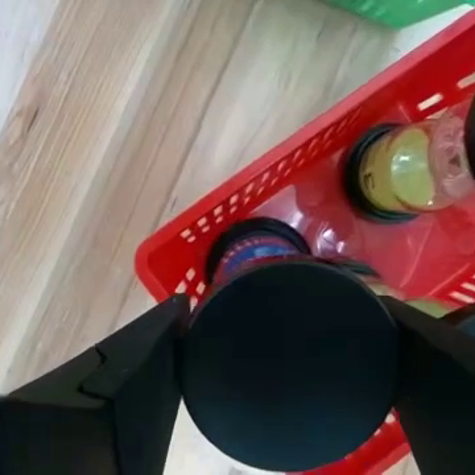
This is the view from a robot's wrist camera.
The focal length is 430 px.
> distance from camera to the round black cap? In metres, please. Round it. Digits only.
0.09
